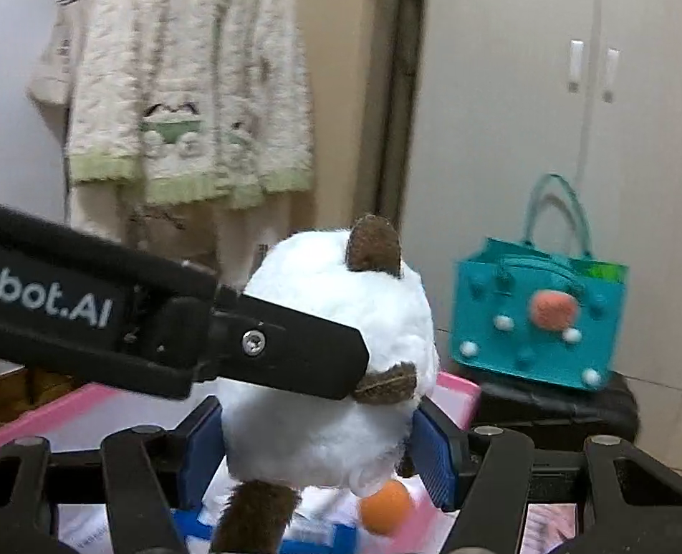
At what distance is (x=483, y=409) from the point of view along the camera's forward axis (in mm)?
871

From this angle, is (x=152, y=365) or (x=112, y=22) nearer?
(x=152, y=365)

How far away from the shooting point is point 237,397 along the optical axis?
13.6 centimetres

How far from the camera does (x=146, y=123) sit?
0.880 meters

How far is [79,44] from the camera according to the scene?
1.067m

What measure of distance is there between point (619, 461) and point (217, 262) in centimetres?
132.9

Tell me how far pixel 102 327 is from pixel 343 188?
1190 millimetres

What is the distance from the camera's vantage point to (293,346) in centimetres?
10.7

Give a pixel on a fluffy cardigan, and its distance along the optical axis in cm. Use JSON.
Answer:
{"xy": [186, 78], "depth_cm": 89.6}

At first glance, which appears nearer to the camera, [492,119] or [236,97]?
[492,119]

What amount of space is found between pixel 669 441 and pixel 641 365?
0.198 m

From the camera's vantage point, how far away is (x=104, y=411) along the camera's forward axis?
305mm

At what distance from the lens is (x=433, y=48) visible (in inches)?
38.36

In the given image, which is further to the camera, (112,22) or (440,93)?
(440,93)

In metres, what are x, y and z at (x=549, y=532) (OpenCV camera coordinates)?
(0.153, 0.183, 0.334)

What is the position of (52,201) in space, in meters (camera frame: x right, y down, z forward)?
(-0.825, -0.222, 1.366)

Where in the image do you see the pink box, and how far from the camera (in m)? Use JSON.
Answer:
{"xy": [36, 422], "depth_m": 0.255}

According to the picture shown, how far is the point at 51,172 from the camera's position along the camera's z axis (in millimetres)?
1343

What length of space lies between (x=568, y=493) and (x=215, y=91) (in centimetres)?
101.5
